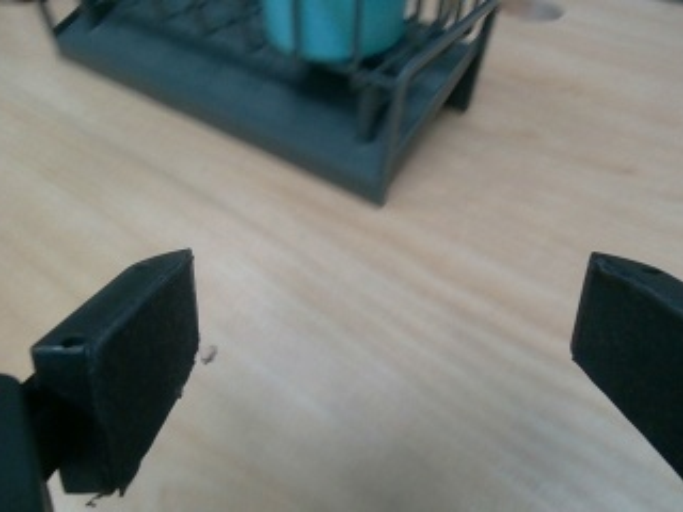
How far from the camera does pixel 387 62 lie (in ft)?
0.616

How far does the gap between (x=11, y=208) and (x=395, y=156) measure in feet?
0.534

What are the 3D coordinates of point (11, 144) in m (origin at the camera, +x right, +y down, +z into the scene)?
(-0.160, -0.055, 0.223)

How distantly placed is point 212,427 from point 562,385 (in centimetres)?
10.9

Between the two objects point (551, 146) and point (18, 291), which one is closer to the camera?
point (18, 291)

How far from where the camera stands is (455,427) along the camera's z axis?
0.137 metres

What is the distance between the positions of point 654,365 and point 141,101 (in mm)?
258

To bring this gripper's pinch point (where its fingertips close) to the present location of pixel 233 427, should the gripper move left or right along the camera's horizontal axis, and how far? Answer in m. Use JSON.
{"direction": "left", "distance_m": 0.040}

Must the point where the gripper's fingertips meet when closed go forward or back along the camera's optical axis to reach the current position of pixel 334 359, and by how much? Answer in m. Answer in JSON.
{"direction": "forward", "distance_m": 0.039}

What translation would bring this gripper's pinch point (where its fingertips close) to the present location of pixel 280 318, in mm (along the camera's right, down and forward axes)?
(-29, 15, 48)

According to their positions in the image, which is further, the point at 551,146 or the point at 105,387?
the point at 551,146

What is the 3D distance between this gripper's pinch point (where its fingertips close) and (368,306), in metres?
0.054

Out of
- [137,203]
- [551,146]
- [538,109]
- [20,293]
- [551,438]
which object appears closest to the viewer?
[551,438]

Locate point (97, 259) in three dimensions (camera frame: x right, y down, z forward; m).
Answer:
(-0.093, 0.001, 0.176)

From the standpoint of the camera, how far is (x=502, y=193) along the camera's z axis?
0.208 m

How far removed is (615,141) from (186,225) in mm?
214

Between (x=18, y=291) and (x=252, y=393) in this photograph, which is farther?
(x=18, y=291)

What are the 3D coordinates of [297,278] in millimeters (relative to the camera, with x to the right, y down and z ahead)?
(-16, 8, 172)

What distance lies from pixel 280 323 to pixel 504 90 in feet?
0.648

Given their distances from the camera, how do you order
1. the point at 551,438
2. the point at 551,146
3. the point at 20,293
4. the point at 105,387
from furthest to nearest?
1. the point at 551,146
2. the point at 20,293
3. the point at 551,438
4. the point at 105,387

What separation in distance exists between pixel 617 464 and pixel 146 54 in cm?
27.6

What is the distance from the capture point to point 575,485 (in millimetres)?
127

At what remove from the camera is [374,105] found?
18.9 centimetres

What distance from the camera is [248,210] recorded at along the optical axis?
0.196m

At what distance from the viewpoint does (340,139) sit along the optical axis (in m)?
0.204

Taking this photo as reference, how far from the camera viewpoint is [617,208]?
203 millimetres

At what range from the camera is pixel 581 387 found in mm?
147
